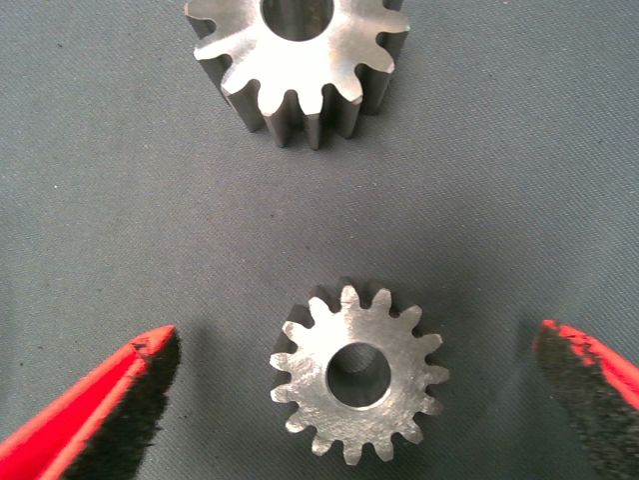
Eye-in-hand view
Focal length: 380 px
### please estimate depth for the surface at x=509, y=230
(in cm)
10.6

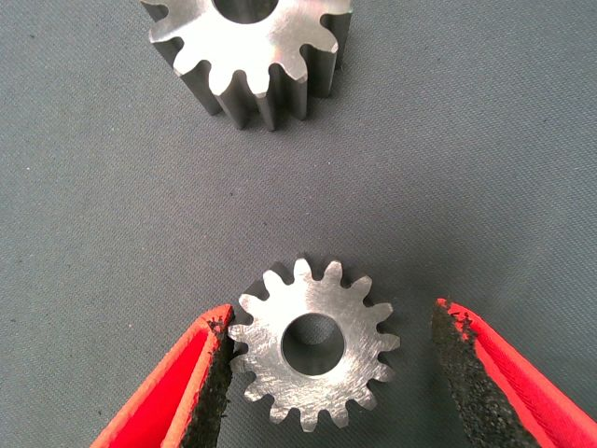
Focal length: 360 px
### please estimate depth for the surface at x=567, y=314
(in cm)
10.2

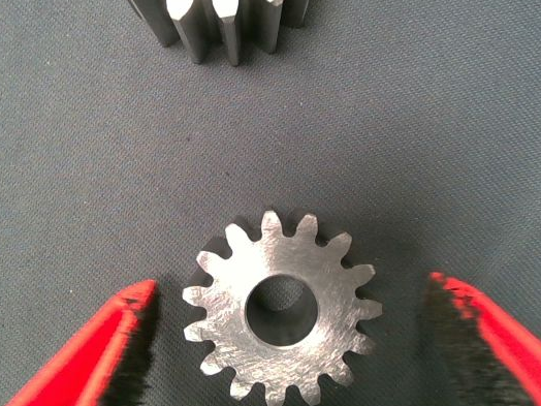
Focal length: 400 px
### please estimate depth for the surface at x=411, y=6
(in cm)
9.8

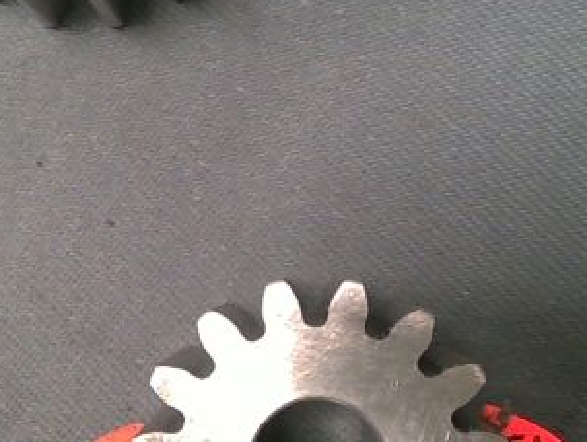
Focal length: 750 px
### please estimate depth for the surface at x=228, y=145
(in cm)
10.2

